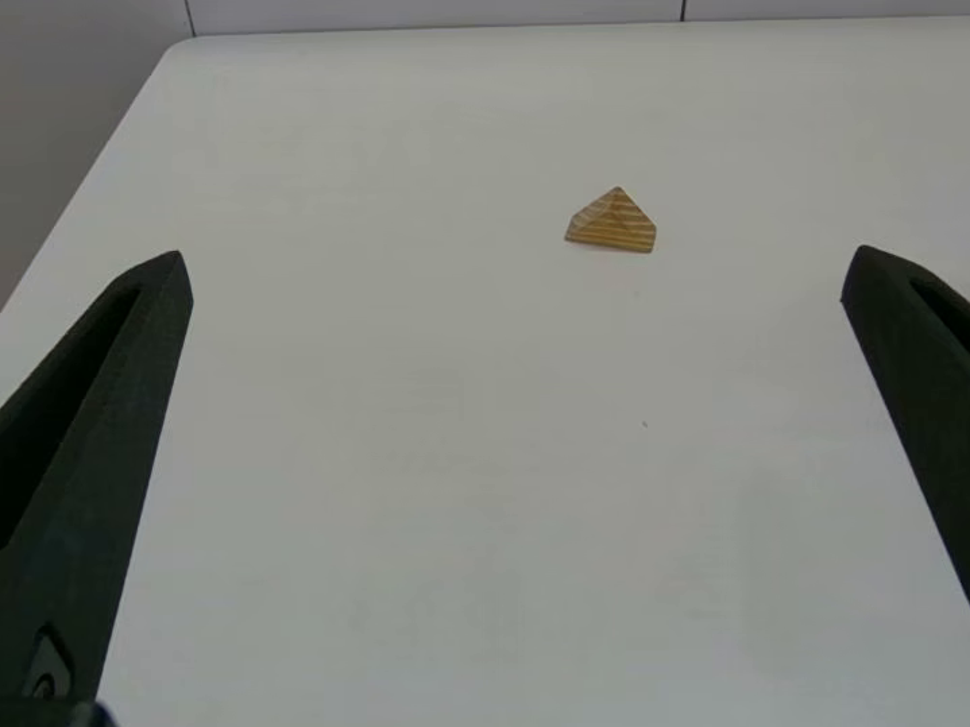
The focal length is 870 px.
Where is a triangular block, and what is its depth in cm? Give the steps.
Position in the image: (611, 225)
Opposite edges: (577, 211), (653, 223)
Size in pixels = sqrt((653 - 577)**2 + (223 - 211)**2) = 77 px
Physical size ~ 4.2 cm
Depth = focal length * physical size / size in pixels = 870 * 4.2 / 77 = 47.5 cm
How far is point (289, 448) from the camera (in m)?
0.377
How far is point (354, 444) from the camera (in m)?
0.378
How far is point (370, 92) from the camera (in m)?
0.627
